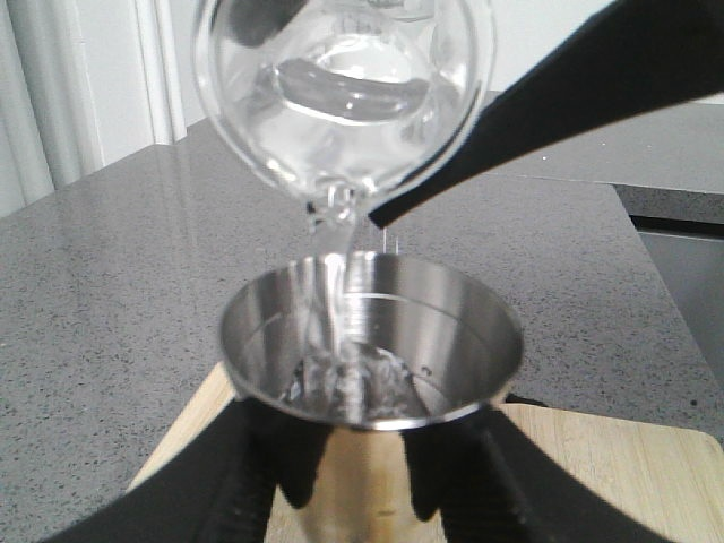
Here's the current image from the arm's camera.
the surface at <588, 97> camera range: 9.7 cm
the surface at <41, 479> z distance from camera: 27.9 cm
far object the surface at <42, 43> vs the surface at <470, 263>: the surface at <42, 43>
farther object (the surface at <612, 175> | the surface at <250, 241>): the surface at <612, 175>
